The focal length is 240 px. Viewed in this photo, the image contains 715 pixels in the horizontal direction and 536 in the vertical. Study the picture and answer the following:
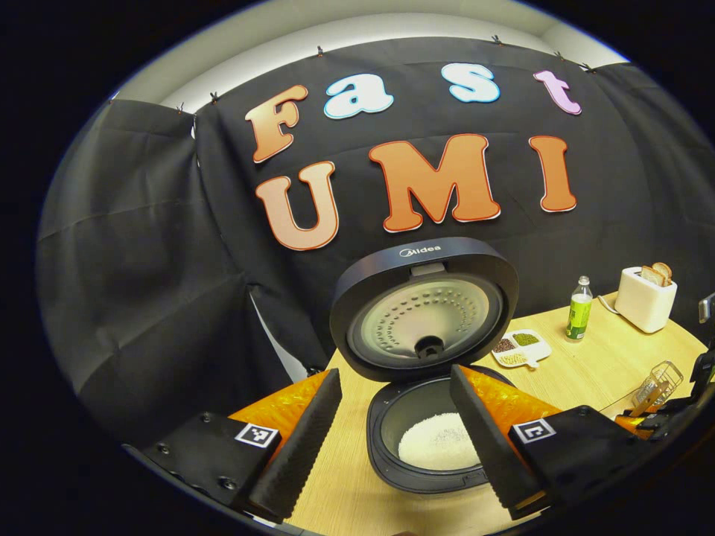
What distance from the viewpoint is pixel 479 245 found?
209mm

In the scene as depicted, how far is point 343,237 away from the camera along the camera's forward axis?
766 mm

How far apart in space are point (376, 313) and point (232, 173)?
3.064ft

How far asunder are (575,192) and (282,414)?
0.898 m

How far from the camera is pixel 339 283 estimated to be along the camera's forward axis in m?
0.253

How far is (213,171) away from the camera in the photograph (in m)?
0.808

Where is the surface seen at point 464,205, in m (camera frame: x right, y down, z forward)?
(0.303, -0.207, 0.614)

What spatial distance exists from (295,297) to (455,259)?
0.888 m

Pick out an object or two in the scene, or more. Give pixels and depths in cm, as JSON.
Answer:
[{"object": "open cooker", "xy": [425, 447], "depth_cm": 26.2}]

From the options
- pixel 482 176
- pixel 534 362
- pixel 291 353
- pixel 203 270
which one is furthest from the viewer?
pixel 291 353

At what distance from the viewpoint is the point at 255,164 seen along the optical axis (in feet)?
2.557

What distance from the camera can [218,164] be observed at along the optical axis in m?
0.803

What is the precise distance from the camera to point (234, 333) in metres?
0.813

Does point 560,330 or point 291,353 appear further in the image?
point 291,353

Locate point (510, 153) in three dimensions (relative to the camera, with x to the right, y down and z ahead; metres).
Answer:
(0.440, -0.396, 0.522)

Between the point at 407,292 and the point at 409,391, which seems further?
the point at 409,391

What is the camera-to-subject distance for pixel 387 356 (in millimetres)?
316

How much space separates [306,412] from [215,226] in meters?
1.000
